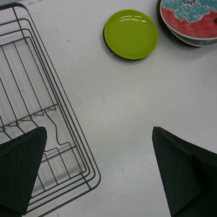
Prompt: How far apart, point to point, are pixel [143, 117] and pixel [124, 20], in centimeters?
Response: approx. 28.2 cm

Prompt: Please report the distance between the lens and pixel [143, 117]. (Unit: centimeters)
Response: approx. 47.0 cm

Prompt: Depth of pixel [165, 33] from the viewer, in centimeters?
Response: approx. 53.3 cm

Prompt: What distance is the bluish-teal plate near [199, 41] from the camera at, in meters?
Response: approx. 0.472 m

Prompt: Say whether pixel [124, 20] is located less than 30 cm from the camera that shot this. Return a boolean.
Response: false

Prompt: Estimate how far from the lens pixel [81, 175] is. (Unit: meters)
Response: approx. 0.416 m

